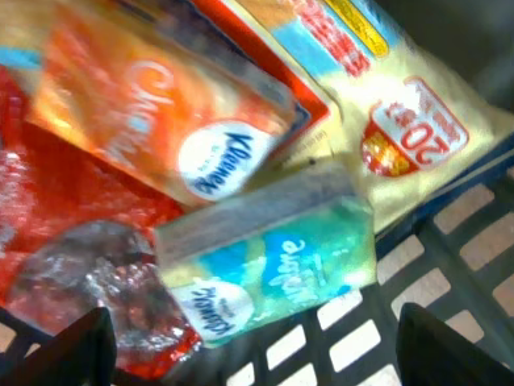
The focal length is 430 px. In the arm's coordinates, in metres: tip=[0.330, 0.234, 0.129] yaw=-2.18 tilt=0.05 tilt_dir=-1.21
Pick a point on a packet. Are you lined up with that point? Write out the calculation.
Packet: at (264, 254)
Spot straight below the gripper: (253, 225)
Error right in the picture ≈ 0.004 m
Error up in the picture ≈ -0.008 m
Picture right, in the arm's axes = (cos(yaw), sin(yaw)) = (cos(-2.18), sin(-2.18)) = (-0.572, -0.820)
Picture up, in the arm's axes = (-sin(yaw), cos(yaw)) = (0.820, -0.572)
Move = error right × picture right + error up × picture up = 0.004 × (-0.572, -0.820) + (-0.008) × (0.820, -0.572) = (-0.009, 0.001) m
Goal = tip + move = (0.330, 0.234) + (-0.009, 0.001) = (0.321, 0.235) m
Length of the move = √((-0.009)² + 0.001²) = 0.009 m
Lined up (within 0.02 m)? 0.009 < 0.02, so yes
